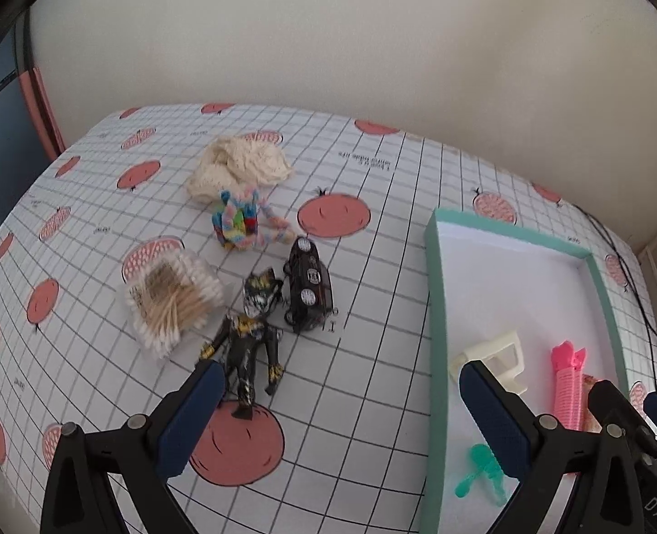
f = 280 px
Q1. Depth to point (225, 418), please. Use a full sentence.
A1. Seen from the camera, point (225, 418) lies at a depth of 0.156 metres.

Q2. The worktop seen at (364, 380) from the green-rimmed tray seen at (437, 334), distance? Use a full sentence.
A2. Measured point to point, the worktop seen at (364, 380) and the green-rimmed tray seen at (437, 334) are 0.061 metres apart.

Q3. what depth is point (167, 97) at
Use a full sentence.
A3. The distance from the camera to point (167, 97) is 0.468 metres.

Q4. Say whether the green-rimmed tray seen at (437, 334) sits closer to the lens than the multicoloured knitted toy seen at (246, 225) does. Answer yes or no.
A4. Yes.

Q5. Given point (257, 68) and the worktop seen at (364, 380), return the one farther from the camera. Use a full sentence.
A5. Between point (257, 68) and the worktop seen at (364, 380), the object deeper in the scene is point (257, 68).

Q6. Depth of the black toy car seen at (308, 289) from the viewer? Use a full sentence.
A6. From the lens, the black toy car seen at (308, 289) is about 0.182 metres away.

Q7. By how much does the camera's distance to point (241, 58) exceed its distance to point (547, 393)? Use a full sentence.
A7. The depth of point (241, 58) minus the depth of point (547, 393) comes out to 0.221 metres.

Q8. Distance to point (556, 160) exceeds distance to point (445, 359) by how much? Use a full sentence.
A8. Relative to point (445, 359), point (556, 160) is further back by 0.171 metres.

